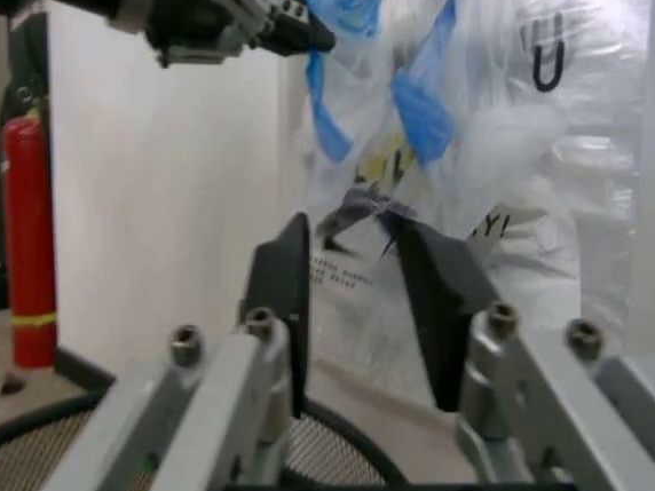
- distance camera the spot at pixel (242, 100)
Tell me briefly.
- Approximately 52 centimeters.
- The spot at pixel (263, 180) or the spot at pixel (515, 131): which one is farther away from the camera? Answer in a sentence.
- My answer is the spot at pixel (263, 180).
- Please identify which of the spot at pixel (545, 62) and the spot at pixel (172, 23) is nearest the camera. Answer in a sentence.
- The closer one is the spot at pixel (172, 23).
- What's the range from the camera to the spot at pixel (505, 193)? Answer in a sentence.
- It's about 34 centimeters away.
- How much distance lies between the spot at pixel (515, 131) and the spot at pixel (505, 193), point to point? Tell me briefly.
- Looks like 4 centimeters.
- what depth is the spot at pixel (73, 356) at
Tell me briefly.
- Depth: 76 centimeters.
